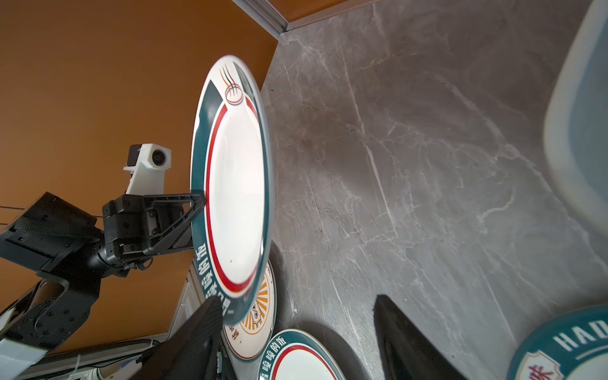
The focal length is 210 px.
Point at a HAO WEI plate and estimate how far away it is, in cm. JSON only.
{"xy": [231, 164], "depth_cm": 20.9}
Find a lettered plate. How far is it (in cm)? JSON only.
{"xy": [296, 358], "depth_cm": 32.2}
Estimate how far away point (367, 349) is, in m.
0.261
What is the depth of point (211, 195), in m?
0.241
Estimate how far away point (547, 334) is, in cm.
16.0
